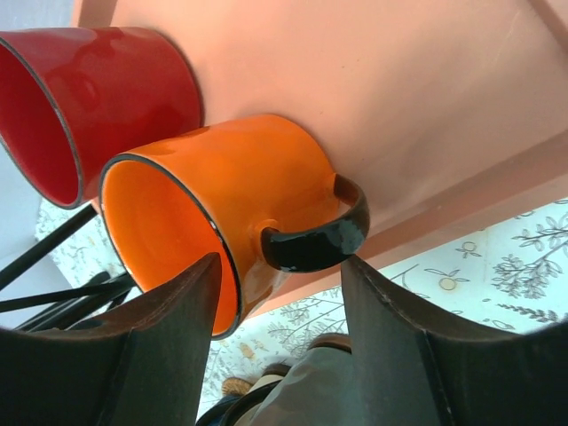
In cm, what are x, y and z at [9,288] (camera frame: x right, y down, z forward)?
(-50.1, 13.1, 62.8)

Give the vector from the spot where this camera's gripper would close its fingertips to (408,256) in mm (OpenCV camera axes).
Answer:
(57, -2, 6)

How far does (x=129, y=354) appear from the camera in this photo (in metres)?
0.06

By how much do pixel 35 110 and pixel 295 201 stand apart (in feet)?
0.56

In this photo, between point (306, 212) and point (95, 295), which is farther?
point (95, 295)

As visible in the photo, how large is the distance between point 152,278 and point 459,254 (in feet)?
0.52

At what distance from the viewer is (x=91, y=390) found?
0.06 m

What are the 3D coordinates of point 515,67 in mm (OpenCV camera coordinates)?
(81, -52, 121)

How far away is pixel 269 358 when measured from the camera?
1.109 ft

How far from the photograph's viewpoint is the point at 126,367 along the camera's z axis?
0.201 ft

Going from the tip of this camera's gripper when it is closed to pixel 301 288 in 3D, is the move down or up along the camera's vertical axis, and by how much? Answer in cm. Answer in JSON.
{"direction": "down", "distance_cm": 2.4}

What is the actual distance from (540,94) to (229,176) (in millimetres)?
113

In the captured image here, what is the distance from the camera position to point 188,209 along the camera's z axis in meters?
0.19

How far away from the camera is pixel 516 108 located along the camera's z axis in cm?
12.6

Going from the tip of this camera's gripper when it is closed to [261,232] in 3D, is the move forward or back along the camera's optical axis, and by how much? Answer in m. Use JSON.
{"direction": "back", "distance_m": 0.026}

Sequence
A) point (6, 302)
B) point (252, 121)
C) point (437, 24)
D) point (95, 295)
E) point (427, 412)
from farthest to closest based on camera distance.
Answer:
1. point (95, 295)
2. point (6, 302)
3. point (252, 121)
4. point (437, 24)
5. point (427, 412)

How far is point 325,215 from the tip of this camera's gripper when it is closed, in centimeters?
2.9

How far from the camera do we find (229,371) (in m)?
0.40

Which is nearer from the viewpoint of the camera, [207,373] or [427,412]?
[427,412]

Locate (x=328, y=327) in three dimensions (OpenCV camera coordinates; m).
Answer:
(0.034, 0.084, 0.266)

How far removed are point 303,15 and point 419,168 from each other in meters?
0.09

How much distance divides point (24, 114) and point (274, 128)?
152mm

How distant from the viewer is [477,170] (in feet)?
0.47

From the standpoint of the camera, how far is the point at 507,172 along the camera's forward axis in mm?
134

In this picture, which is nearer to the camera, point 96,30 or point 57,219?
point 96,30

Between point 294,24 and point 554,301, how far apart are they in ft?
0.58

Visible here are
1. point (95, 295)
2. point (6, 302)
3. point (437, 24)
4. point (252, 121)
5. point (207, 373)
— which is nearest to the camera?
point (437, 24)
